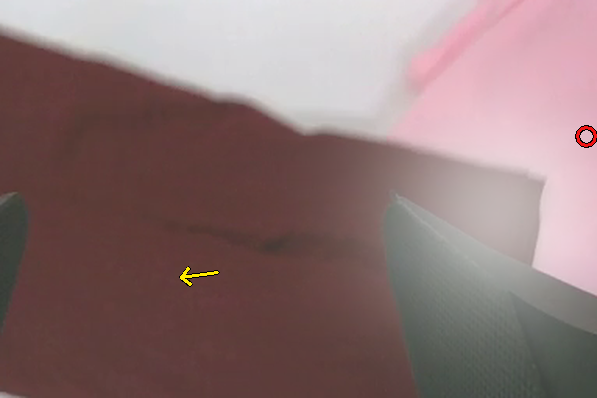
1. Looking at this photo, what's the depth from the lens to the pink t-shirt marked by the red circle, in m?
about 0.349 m
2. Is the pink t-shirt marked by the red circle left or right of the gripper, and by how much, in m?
right: 0.213 m
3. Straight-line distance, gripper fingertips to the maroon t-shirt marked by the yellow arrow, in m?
about 0.213 m
